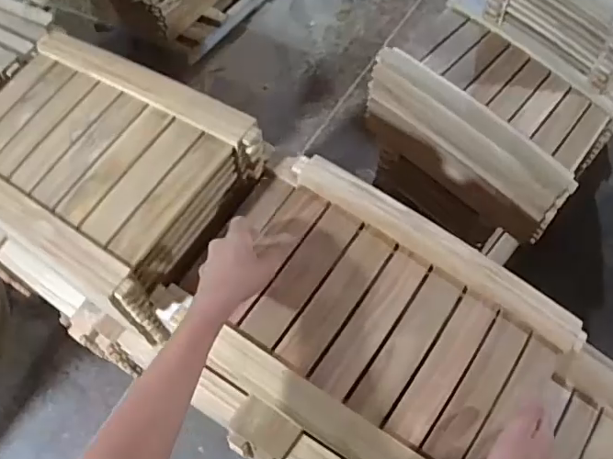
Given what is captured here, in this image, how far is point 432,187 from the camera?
1.168 m

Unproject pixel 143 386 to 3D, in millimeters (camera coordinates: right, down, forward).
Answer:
(-132, 127, 433)

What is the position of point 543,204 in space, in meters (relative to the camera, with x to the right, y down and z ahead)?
(0.428, -0.052, 0.953)

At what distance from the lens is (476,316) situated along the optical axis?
65.9 cm

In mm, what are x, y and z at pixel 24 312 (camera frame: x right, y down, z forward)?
(-827, 232, 1503)

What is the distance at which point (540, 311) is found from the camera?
2.124 feet

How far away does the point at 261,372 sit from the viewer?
0.619 m

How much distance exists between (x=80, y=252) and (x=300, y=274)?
10.58 inches

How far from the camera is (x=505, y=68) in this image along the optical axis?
103.2cm

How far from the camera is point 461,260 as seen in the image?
0.683 m

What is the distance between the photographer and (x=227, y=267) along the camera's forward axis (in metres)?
0.556

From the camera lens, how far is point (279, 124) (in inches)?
73.19

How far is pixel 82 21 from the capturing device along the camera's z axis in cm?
204.6

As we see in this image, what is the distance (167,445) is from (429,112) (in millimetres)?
798

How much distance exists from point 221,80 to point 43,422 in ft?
4.181
